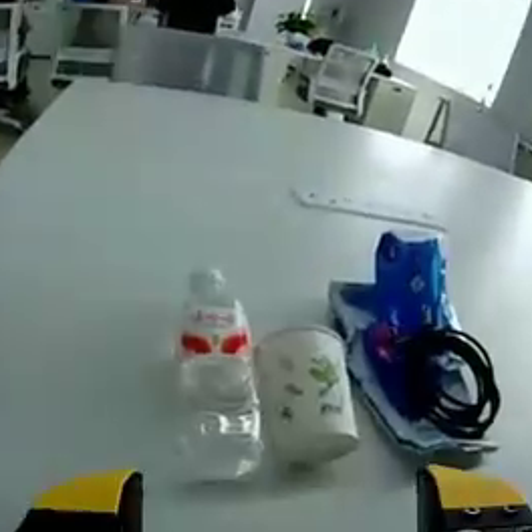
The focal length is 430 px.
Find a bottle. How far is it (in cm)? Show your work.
Position in the image: (220, 444)
Endpoints: (180, 374), (253, 373)
Size in the image = sqrt((253 - 180)^2 + (374 - 373)^2) = 73 px
Real size: about 4.9 cm
Distance from the camera = focal length * real size / size in the image = 430 * 4.9 / 73 = 28.9 cm
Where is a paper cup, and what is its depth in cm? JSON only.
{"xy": [305, 397], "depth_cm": 26.0}
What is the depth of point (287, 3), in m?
4.80
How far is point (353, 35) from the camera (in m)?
4.77
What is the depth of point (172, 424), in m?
0.28
